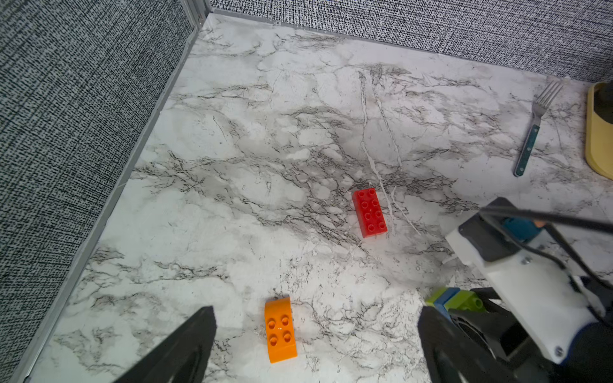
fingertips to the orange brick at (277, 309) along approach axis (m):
0.110
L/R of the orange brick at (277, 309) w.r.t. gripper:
left
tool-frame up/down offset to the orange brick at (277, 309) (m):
0.142 down
